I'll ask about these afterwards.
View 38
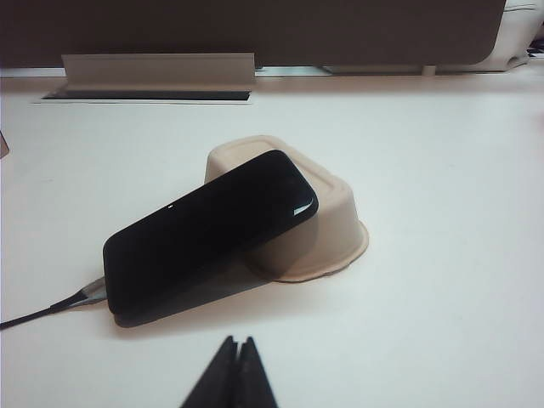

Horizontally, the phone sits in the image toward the left.
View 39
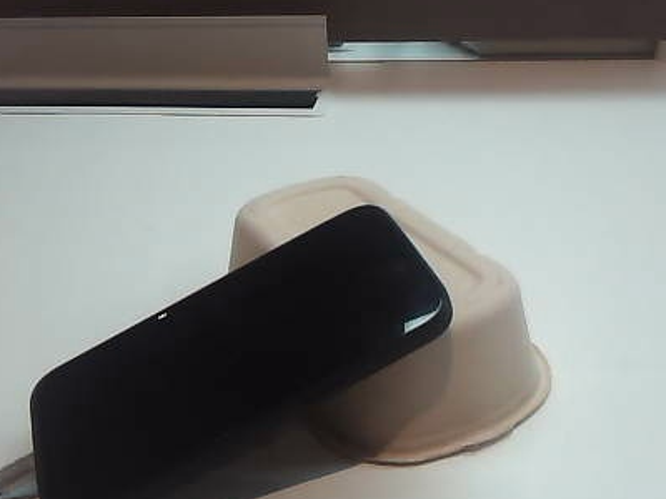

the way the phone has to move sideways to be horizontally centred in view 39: right.
